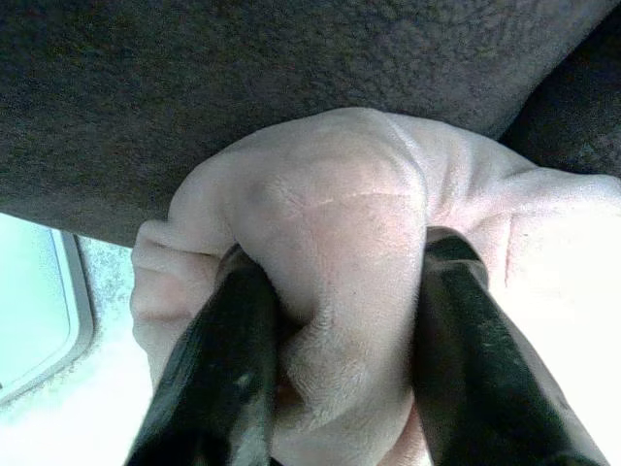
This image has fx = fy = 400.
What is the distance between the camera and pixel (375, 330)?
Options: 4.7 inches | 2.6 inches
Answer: 2.6 inches
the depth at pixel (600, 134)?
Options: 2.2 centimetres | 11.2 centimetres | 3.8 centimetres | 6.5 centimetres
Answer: 11.2 centimetres
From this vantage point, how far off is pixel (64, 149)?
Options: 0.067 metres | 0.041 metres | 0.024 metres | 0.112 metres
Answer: 0.112 metres
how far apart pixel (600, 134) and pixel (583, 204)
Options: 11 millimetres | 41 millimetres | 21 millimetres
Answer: 21 millimetres
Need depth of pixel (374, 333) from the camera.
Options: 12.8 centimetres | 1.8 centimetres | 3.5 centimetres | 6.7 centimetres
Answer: 6.7 centimetres
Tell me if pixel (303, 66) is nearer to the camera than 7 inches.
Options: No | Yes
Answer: Yes
